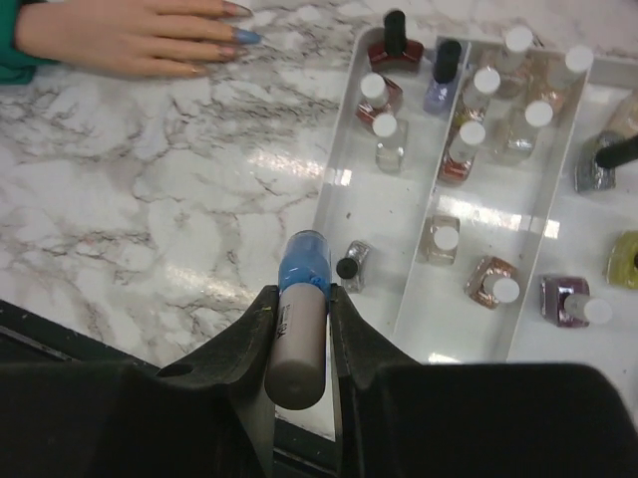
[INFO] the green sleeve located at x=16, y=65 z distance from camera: 36 centimeters
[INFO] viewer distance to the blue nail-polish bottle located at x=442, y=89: 28 centimeters
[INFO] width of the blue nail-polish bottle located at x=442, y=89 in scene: 2 centimeters
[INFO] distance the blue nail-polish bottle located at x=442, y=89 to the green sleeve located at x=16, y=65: 39 centimeters
